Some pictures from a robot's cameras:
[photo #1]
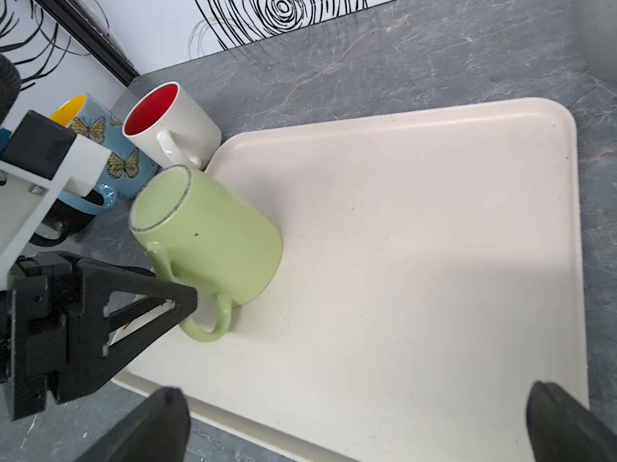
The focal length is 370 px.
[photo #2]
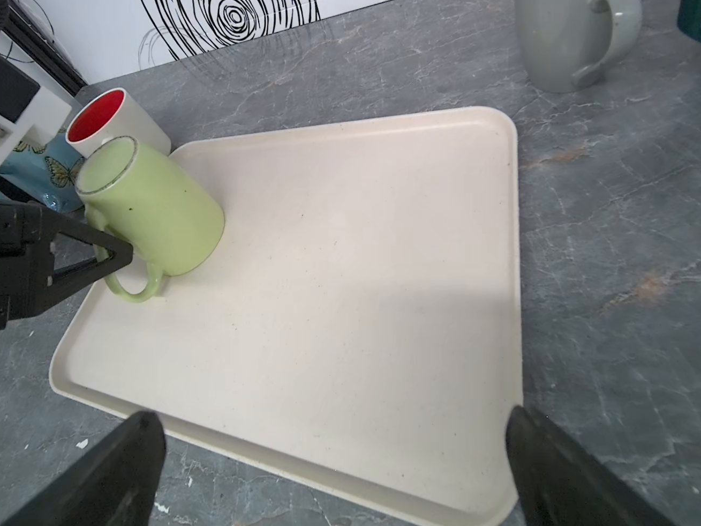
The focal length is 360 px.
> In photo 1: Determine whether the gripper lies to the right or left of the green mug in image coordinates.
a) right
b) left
a
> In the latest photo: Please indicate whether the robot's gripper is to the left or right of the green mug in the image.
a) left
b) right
b
